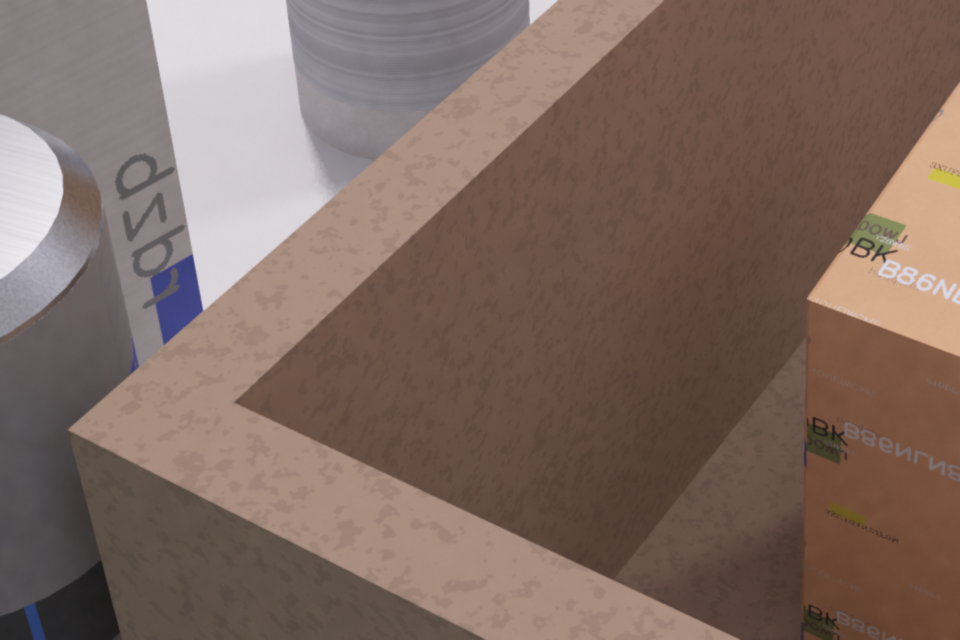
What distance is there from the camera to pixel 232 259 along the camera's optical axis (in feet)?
1.43

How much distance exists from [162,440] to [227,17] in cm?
30.6

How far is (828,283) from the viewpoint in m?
0.28

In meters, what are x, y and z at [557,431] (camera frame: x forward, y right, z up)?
(0.310, 0.012, -0.018)

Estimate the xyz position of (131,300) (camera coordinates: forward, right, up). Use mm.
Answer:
(385, -69, 4)

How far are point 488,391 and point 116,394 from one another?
71 millimetres

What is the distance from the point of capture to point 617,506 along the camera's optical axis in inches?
13.59

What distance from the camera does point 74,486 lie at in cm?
24.3

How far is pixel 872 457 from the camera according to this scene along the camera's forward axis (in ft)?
0.95

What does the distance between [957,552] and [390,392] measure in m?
0.10

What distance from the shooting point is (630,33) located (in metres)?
0.28

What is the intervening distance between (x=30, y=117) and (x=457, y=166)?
11.7cm

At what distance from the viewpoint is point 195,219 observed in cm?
44.8

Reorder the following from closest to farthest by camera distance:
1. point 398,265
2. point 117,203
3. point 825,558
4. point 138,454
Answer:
point 138,454 → point 398,265 → point 825,558 → point 117,203

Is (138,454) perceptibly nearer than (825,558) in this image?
Yes

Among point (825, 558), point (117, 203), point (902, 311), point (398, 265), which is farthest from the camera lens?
point (117, 203)

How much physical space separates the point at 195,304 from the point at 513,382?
0.415 feet

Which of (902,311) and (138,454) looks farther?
(902,311)

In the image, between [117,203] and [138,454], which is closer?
[138,454]

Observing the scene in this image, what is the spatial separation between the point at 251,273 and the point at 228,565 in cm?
4.1

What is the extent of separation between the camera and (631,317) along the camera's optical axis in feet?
1.05

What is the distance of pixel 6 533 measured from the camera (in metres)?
0.24

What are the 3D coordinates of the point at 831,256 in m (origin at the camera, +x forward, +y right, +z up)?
(0.399, 0.073, 0.013)
